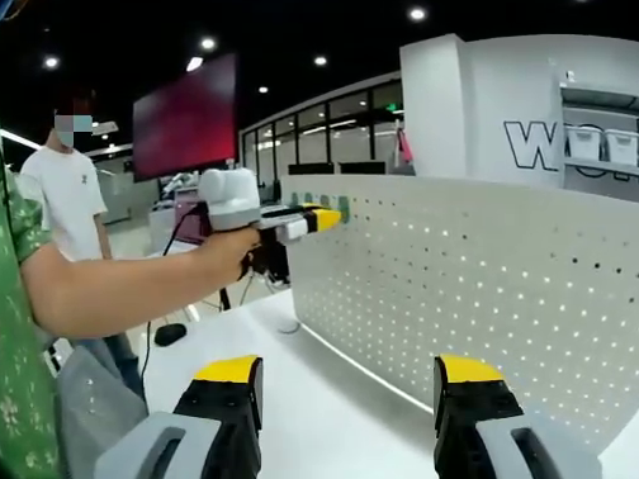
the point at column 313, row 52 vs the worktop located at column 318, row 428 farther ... the point at column 313, row 52
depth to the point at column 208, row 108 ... 69.6 cm
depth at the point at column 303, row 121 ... 500.3 cm
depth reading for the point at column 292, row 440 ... 33.2 cm
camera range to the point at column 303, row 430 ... 35.2 cm
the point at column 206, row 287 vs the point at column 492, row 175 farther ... the point at column 492, row 175
